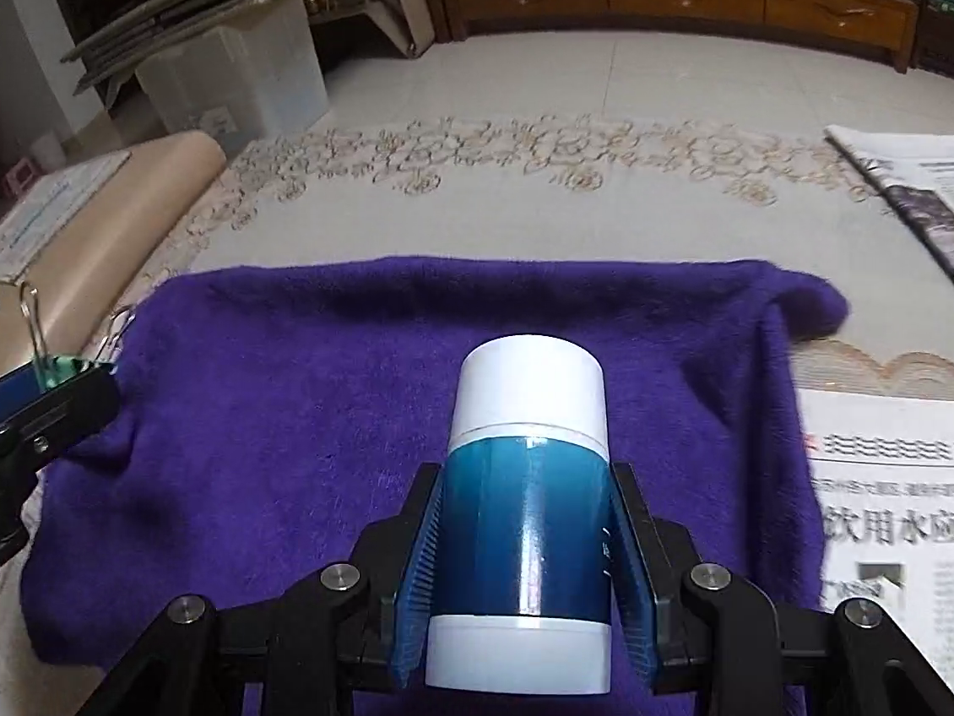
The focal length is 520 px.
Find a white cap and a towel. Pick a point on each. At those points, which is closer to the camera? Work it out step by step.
White cap: pixel (521, 385), depth ≈ 10.6 cm
Towel: pixel (286, 401), depth ≈ 23.1 cm
Compare the depths: 10.6 < 23.1
Closer: white cap
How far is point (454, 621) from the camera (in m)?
0.080
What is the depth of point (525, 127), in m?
0.376
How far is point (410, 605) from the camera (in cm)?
7.6
